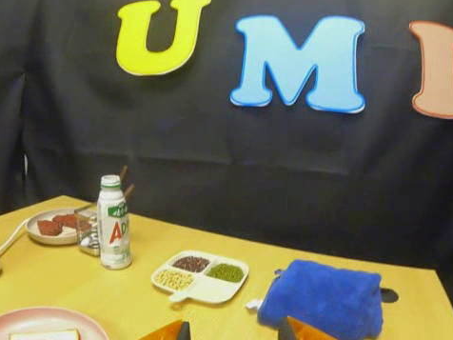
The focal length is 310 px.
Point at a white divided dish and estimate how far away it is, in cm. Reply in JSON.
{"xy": [200, 276], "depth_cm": 55.6}
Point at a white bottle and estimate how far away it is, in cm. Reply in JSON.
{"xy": [113, 223], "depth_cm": 55.2}
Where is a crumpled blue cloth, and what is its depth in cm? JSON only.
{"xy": [324, 300], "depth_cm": 43.5}
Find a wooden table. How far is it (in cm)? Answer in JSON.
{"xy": [150, 292], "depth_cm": 52.0}
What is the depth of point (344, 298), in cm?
43.0
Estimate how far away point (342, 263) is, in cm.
68.7
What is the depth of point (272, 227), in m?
0.84
